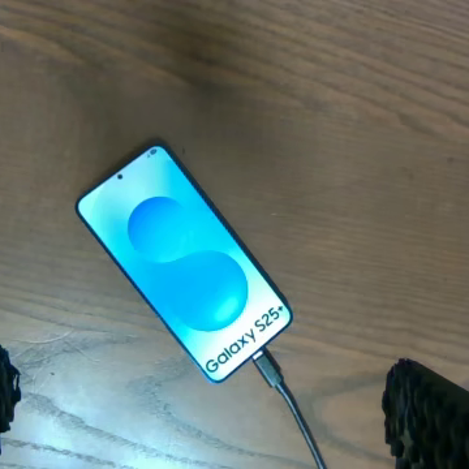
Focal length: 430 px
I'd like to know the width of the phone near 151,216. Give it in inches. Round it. That'd be about 3 in.
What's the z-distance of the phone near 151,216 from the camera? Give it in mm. Roughly 285 mm.
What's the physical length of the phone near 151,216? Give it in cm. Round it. Approximately 15 cm.
